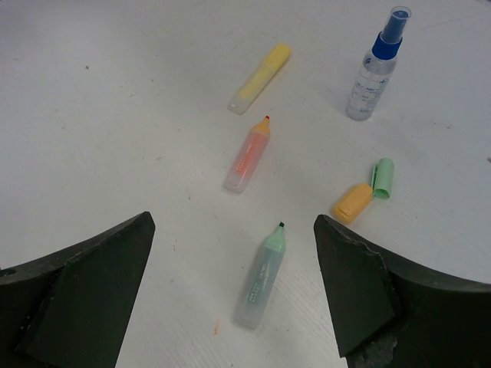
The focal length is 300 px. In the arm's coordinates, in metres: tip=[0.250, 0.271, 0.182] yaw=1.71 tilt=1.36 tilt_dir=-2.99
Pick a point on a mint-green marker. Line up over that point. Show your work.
Mint-green marker: pixel (270, 257)
Going straight down, the gripper lands at: (250, 279)
Gap right in the image ≈ 0.020 m
Gap up in the image ≈ 0.020 m
Image right, in the arm's axes = (cos(yaw), sin(yaw)) = (cos(1.71), sin(1.71)) = (-0.139, 0.990)
Image up, in the arm's axes = (-sin(yaw), cos(yaw)) = (-0.990, -0.139)
Move = gap right × image right + gap up × image up = 0.020 × (-0.139, 0.990) + 0.020 × (-0.990, -0.139) = (-0.023, 0.017) m
New position = tip + move = (0.250, 0.271) + (-0.023, 0.017) = (0.227, 0.288) m
Distance to move = √((-0.023)² + 0.017²) = 0.029 m
Lined up before moving (within 0.02 m)? 0.029 ≥ 0.02, so no
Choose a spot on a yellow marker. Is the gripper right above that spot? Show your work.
Yellow marker: pixel (278, 55)
Going straight down, the gripper lands at: (250, 279)
Gap right in the image ≈ 0.038 m
Gap up in the image ≈ 0.280 m
Image right, in the arm's axes = (cos(yaw), sin(yaw)) = (cos(1.71), sin(1.71)) = (-0.139, 0.990)
Image up, in the arm's axes = (-sin(yaw), cos(yaw)) = (-0.990, -0.139)
Move = gap right × image right + gap up × image up = 0.038 × (-0.139, 0.990) + 0.280 × (-0.990, -0.139) = (-0.282, -0.001) m
New position = tip + move = (0.250, 0.271) + (-0.282, -0.001) = (-0.032, 0.270) m
Distance to move = √((-0.282)² + (-0.001)²) = 0.282 m
Lined up (within 0.02 m)? 0.282 ≥ 0.02, so no
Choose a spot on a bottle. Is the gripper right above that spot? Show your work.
Bottle: pixel (379, 63)
Going straight down, the gripper lands at: (250, 279)
Gap right in the image ≈ 0.129 m
Gap up in the image ≈ 0.185 m
Image right, in the arm's axes = (cos(yaw), sin(yaw)) = (cos(1.71), sin(1.71)) = (-0.139, 0.990)
Image up, in the arm's axes = (-sin(yaw), cos(yaw)) = (-0.990, -0.139)
Move = gap right × image right + gap up × image up = 0.129 × (-0.139, 0.990) + 0.185 × (-0.990, -0.139) = (-0.201, 0.102) m
New position = tip + move = (0.250, 0.271) + (-0.201, 0.102) = (0.049, 0.373) m
Distance to move = √((-0.201)² + 0.102²) = 0.225 m
Lined up (within 0.02 m)? 0.225 ≥ 0.02, so no
